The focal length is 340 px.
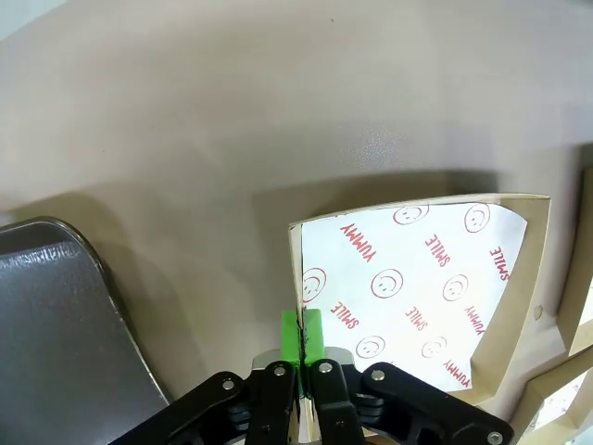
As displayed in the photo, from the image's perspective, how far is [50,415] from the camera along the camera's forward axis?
0.201 meters

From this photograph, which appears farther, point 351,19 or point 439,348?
point 439,348

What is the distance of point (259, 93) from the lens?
5.42 inches

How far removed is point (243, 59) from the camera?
0.433 feet

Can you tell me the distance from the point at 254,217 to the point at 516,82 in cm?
15.6

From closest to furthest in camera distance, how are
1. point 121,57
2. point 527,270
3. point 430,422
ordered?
point 430,422 < point 121,57 < point 527,270

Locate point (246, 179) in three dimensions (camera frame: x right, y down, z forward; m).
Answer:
(-0.022, -0.022, 0.150)

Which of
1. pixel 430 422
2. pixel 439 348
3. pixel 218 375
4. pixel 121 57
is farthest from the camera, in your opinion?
pixel 439 348

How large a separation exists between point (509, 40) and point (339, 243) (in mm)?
142

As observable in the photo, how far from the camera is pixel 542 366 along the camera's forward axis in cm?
21.9

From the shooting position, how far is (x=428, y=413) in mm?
77

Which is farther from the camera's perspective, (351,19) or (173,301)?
(173,301)

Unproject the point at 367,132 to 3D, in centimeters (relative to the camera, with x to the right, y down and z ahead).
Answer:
(3.3, -4.3, 14.6)

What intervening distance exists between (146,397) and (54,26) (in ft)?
0.756

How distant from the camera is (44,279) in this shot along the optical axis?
159mm

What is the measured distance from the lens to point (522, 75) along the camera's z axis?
139 millimetres

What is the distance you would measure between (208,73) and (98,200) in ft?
0.270

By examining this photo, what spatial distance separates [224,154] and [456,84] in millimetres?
116

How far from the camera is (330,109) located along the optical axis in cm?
14.2

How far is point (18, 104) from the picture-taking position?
0.414ft

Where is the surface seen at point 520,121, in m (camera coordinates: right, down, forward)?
(0.122, -0.057, 0.147)

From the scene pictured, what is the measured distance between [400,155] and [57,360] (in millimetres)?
251

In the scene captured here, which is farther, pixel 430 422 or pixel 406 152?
pixel 406 152
